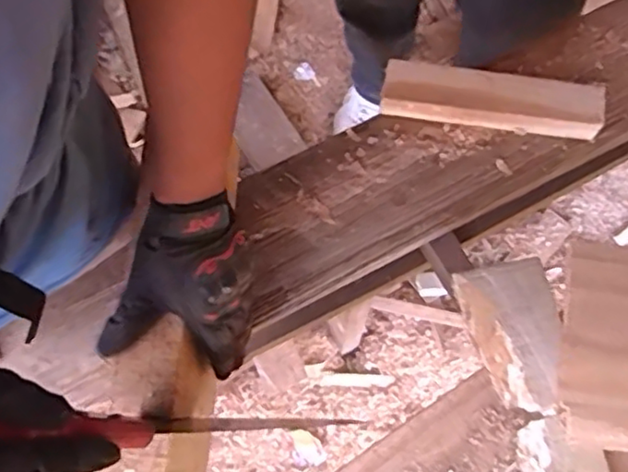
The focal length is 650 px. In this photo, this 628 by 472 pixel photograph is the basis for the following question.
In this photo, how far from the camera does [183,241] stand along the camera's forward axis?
0.516m

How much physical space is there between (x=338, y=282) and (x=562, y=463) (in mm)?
281

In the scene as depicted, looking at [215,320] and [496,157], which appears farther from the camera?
[496,157]

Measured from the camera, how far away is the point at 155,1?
39.1cm

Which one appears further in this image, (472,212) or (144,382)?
(472,212)

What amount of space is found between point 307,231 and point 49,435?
36.7 centimetres

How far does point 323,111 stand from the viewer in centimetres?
145.8

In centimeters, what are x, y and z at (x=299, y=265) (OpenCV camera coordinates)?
(-1.5, 3.1, 68.6)

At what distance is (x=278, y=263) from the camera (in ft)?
2.255

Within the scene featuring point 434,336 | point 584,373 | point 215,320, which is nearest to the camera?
point 215,320

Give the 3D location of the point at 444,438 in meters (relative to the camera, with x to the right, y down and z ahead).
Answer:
(0.130, 0.202, 0.641)

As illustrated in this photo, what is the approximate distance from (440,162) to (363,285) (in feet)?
0.598

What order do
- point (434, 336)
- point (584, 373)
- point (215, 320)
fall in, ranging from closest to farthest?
point (215, 320) < point (584, 373) < point (434, 336)

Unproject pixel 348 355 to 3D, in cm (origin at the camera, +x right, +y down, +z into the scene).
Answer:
(7.1, 24.5, 133.4)

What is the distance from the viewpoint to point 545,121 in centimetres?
69.8

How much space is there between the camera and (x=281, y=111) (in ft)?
4.571

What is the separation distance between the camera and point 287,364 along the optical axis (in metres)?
1.235

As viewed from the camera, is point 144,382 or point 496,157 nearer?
point 144,382

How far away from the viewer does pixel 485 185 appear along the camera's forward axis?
2.350 feet

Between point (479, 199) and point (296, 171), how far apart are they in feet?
0.669

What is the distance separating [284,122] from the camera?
4.564ft

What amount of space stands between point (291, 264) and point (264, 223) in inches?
2.22

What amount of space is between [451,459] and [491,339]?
0.125m
